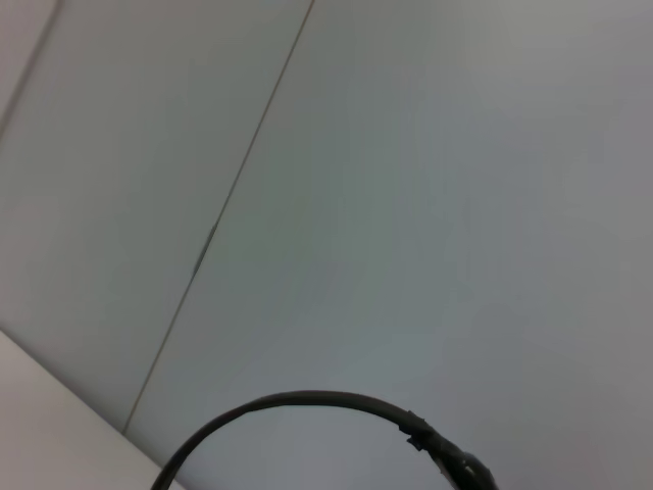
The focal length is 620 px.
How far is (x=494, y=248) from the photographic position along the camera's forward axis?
1.409 feet

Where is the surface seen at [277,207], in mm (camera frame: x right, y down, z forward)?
(-49, -33, 532)

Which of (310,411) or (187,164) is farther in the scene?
(187,164)

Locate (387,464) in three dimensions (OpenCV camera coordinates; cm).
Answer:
(3.8, 15.3, 43.6)

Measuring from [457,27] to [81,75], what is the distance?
445 mm

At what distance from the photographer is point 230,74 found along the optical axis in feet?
1.93

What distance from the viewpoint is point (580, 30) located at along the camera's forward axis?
1.416 feet

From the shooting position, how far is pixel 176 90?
62.2cm

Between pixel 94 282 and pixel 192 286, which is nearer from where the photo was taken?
pixel 192 286

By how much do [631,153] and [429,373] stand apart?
0.643 feet

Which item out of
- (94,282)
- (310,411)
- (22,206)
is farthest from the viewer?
(22,206)

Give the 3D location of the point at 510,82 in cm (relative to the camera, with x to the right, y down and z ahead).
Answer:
(12.8, -11.8, 44.8)

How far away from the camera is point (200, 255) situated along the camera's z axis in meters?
0.57

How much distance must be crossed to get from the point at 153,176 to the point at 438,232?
31.0 centimetres

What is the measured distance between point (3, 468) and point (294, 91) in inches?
14.41

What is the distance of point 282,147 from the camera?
54.1 centimetres

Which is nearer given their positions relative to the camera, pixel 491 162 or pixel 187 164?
pixel 491 162

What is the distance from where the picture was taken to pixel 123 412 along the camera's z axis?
57.7cm

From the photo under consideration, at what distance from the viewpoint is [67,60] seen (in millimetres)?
724

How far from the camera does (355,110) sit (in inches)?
20.07

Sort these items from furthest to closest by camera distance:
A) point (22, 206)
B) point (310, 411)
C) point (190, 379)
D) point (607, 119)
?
point (22, 206)
point (190, 379)
point (310, 411)
point (607, 119)

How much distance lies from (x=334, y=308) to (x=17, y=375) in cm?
32.7

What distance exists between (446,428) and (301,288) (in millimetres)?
159
